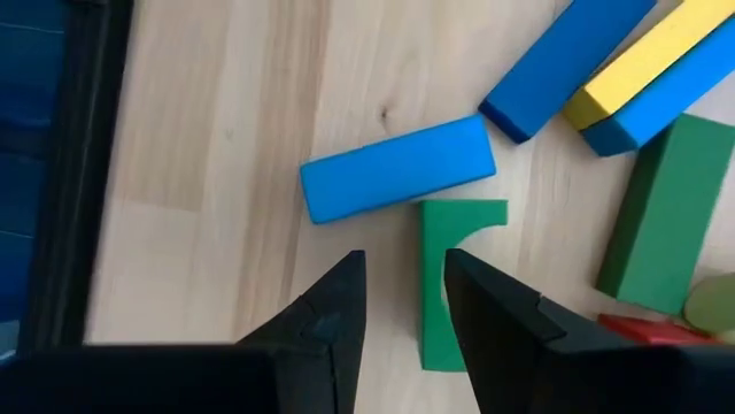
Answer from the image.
Prompt: Where is the blue block @ (371, 177) relative to my fingertips, in my own frame (centimeters)? No need to be exact. Use a full sentence.
Response: To land the fingertips on the blue block @ (371, 177), translate the gripper 1 cm to the left, 1 cm up and 4 cm forward.

Prompt: Is the green block @ (655, 246) beyond where the jaws end up after a 1.5 cm advance along their pointing direction? Write 1 for yes and 0 for no.
Response: 1

Prompt: According to the camera on the gripper, do we move up or down to point at the red block @ (644, 331)? Use a full sentence.
Response: In the camera picture, the jaws need to travel toward the red block @ (644, 331) by going down.

Prompt: Along the tool's pointing axis, how far past the tip is the red block @ (644, 331) (centimeters)? No need to be exact. Use a full sentence.
Response: The along-axis distance from the fingertips to the red block @ (644, 331) works out to 1 cm.

